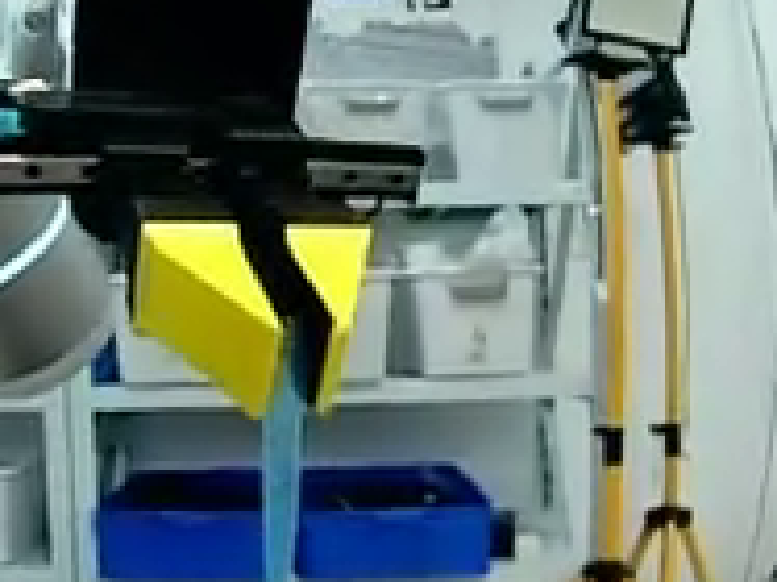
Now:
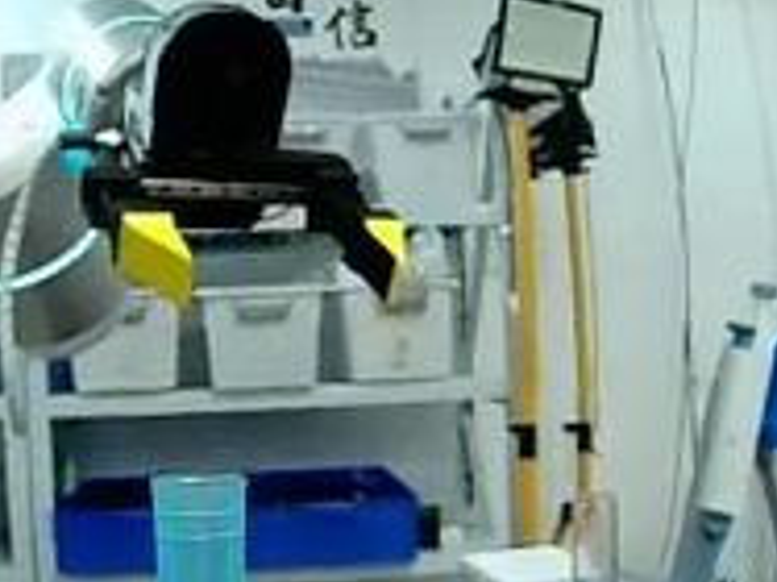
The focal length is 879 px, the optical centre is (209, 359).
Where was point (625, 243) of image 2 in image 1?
[717, 227]
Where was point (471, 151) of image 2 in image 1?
[555, 123]
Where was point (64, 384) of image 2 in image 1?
[109, 374]
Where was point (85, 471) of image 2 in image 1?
[134, 466]
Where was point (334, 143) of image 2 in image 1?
[405, 112]
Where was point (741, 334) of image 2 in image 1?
out of view
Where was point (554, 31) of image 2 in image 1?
out of view
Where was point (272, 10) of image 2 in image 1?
out of view
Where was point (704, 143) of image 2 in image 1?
out of view
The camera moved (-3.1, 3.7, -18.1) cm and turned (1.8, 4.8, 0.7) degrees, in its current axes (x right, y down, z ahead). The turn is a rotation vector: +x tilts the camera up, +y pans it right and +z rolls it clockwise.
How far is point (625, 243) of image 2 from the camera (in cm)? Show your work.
In image 1: (717, 227)
Lens distortion: too large to triangulate
Depth ≈ 258.6 cm
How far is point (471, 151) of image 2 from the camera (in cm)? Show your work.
In image 1: (555, 123)
Lens distortion: too large to triangulate
Depth ≈ 203.3 cm
